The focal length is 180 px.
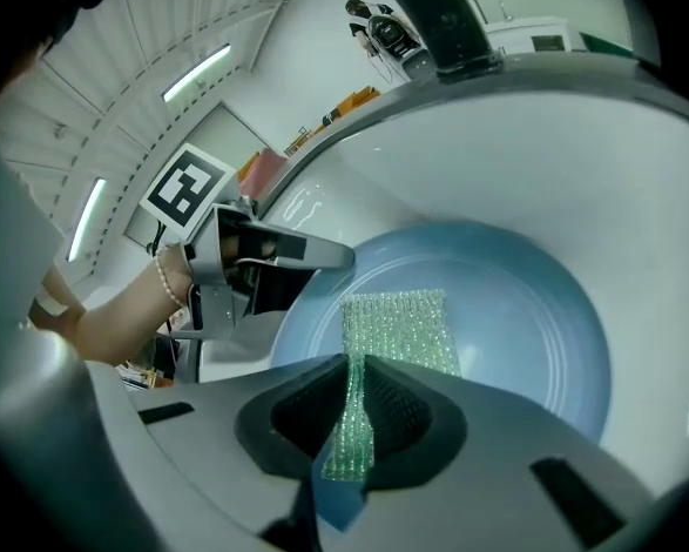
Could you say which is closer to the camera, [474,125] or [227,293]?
[474,125]

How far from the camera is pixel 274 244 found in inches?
5.73

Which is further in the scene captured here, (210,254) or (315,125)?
(315,125)

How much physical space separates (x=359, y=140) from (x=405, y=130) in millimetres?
63

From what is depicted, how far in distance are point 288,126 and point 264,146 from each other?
0.670m

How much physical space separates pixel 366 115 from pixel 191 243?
19.6cm

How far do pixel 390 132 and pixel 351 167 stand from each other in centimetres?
7.7

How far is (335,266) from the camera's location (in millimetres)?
164

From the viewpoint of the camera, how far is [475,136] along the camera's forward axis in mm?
86

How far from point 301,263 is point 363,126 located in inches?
6.26

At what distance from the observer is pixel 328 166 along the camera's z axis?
0.226m

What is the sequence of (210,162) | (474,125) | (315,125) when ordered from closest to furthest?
(474,125), (210,162), (315,125)

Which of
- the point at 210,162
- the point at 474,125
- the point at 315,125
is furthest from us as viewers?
the point at 315,125

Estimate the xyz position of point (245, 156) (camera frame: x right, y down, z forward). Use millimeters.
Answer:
(-2105, -2485, 3055)

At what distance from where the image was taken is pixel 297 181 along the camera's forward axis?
242 millimetres

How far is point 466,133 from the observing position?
8.9 cm

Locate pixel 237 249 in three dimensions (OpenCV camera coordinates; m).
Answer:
(-0.094, -0.023, 0.142)

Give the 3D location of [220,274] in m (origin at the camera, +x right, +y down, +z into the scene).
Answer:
(-0.095, -0.001, 0.121)

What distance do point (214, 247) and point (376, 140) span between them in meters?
0.180

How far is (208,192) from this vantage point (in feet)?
0.347

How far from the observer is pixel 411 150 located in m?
0.134

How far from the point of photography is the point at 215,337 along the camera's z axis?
0.138 meters
